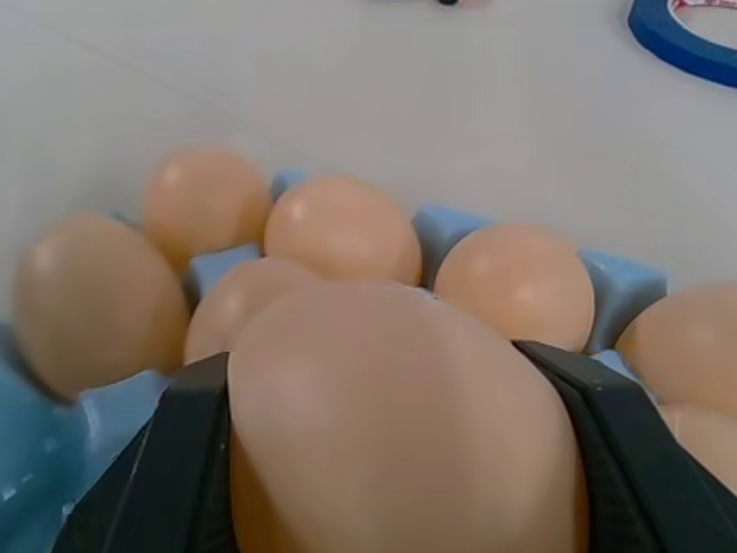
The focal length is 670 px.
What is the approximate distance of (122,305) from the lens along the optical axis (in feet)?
0.476

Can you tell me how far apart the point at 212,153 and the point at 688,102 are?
0.785ft

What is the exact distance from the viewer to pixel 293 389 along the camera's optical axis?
0.238ft

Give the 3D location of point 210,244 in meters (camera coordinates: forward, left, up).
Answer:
(0.173, 0.041, 0.008)

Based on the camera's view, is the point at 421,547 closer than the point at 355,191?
Yes

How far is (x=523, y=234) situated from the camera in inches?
6.38

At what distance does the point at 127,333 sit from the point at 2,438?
34mm

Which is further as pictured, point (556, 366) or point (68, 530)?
point (556, 366)

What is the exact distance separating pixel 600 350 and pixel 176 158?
12.4 centimetres

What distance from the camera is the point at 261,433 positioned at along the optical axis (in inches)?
2.80

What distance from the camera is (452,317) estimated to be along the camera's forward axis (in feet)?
0.277

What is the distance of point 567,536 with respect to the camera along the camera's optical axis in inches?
2.71

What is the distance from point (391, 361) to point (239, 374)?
0.059 ft

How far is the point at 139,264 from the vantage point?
0.153m

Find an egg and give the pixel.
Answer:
(403, 467)

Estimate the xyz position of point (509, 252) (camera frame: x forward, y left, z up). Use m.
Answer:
(0.158, -0.033, 0.005)

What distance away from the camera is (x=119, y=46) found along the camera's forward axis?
0.316 metres

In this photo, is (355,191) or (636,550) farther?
(355,191)
